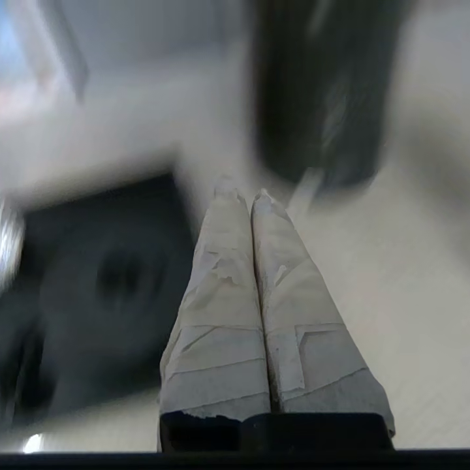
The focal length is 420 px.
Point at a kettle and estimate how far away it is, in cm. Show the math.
Pixel: (322, 97)
Opposite edges: (256, 95), (387, 95)
Apparent size = 387 − 256 = 131 px
Actual size ≈ 9.7 cm
Distance from the camera = focal length × actual size / apparent size = 420 × 9.7 / 131 = 31.1 cm
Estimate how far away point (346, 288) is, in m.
0.32
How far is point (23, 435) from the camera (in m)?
0.28
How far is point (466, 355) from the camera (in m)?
0.28
